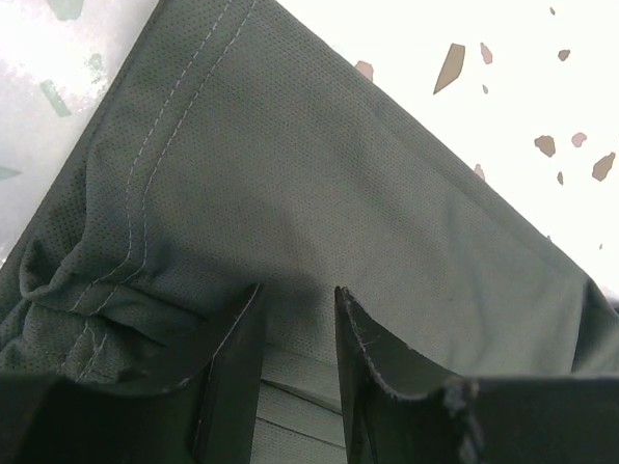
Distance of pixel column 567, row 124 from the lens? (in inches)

8.5 inches

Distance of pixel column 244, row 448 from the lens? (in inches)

4.2 inches

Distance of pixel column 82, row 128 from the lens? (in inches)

4.7 inches

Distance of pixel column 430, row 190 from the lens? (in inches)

7.1 inches

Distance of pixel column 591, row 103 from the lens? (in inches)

8.8 inches

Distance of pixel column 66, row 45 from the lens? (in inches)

4.5 inches

